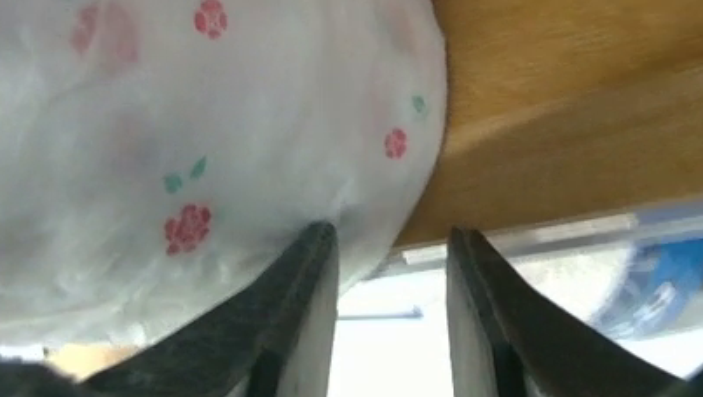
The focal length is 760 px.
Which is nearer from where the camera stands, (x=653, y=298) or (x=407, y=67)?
(x=407, y=67)

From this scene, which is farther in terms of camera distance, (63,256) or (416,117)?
(416,117)

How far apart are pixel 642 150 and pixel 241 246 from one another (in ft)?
0.231

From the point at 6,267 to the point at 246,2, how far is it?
0.052 m

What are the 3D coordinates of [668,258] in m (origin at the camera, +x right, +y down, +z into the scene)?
(0.120, 0.023, 0.280)

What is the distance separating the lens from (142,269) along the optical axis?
0.123 meters

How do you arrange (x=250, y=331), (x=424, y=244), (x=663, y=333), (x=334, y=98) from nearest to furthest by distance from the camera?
(x=250, y=331)
(x=334, y=98)
(x=424, y=244)
(x=663, y=333)

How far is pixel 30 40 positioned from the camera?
0.324 feet

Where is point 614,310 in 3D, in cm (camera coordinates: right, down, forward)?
(9.9, 4.2, 27.9)

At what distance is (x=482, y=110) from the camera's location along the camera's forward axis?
147 mm

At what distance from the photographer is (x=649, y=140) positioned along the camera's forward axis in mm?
124

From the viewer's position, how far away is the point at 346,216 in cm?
14.5

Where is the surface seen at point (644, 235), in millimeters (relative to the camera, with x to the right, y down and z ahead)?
(52, 7, 131)

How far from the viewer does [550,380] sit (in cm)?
7.4

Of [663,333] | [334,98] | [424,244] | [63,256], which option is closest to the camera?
[63,256]

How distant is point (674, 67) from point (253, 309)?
0.256 feet

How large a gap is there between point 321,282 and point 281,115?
2.8cm

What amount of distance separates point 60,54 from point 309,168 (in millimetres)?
47

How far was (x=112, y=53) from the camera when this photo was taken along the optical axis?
106 mm

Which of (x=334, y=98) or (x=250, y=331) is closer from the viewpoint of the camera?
(x=250, y=331)

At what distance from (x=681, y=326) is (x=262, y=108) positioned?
0.991 feet

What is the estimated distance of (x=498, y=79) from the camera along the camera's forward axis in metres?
0.145

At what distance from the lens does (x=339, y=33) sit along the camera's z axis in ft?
0.434
